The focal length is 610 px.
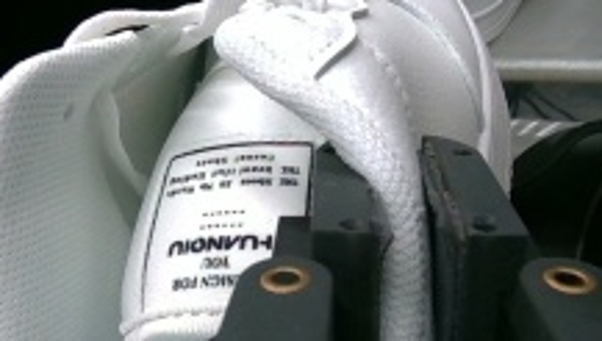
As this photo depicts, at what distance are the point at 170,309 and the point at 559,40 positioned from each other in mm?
268

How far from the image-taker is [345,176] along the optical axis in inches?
3.64

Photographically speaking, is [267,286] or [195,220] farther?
[195,220]

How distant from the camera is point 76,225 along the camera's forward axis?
0.108 meters

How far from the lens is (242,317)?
0.065 m

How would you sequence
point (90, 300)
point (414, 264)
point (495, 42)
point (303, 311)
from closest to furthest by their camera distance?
point (303, 311) < point (414, 264) < point (90, 300) < point (495, 42)

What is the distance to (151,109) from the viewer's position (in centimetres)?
13.8

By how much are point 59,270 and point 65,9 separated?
1.401m

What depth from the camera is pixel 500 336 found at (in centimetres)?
7.6

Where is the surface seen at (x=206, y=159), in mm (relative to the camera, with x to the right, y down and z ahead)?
(-17, -2, 112)

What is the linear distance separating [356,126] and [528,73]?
212 millimetres

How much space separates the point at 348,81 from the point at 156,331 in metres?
0.049

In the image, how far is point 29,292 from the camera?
98 millimetres

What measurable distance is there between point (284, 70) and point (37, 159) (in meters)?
0.042

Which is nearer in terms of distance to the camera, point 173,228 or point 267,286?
point 267,286

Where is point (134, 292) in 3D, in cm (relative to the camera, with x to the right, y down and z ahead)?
(-2.6, 1.9, 9.9)

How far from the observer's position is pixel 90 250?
0.364ft

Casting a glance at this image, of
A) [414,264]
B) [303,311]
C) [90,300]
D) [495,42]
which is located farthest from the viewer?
[495,42]

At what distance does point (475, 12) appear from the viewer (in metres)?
0.320

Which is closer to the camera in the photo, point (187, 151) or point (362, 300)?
point (362, 300)

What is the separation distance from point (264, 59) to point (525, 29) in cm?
26.3

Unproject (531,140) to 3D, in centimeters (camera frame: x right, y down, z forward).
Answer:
(21.8, -2.9, 55.7)

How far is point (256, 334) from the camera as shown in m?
0.063
